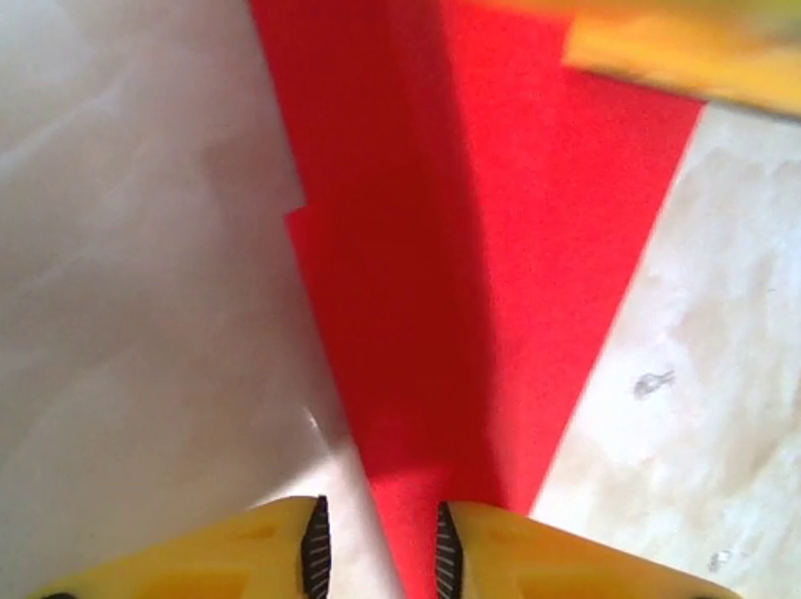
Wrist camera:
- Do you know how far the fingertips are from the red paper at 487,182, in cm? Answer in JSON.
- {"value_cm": 5.9}
